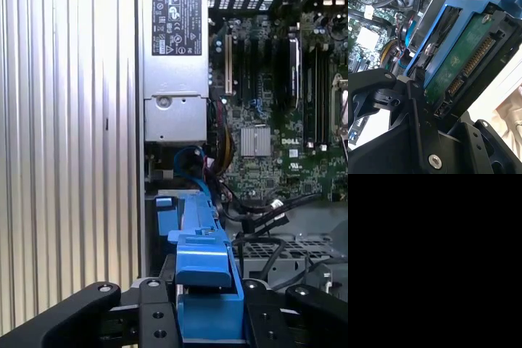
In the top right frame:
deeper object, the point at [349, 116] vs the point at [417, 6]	The point at [417, 6].
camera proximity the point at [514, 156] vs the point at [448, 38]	The point at [514, 156].
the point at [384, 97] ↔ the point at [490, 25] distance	74mm.
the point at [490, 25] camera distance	91mm.
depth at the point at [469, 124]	115mm.
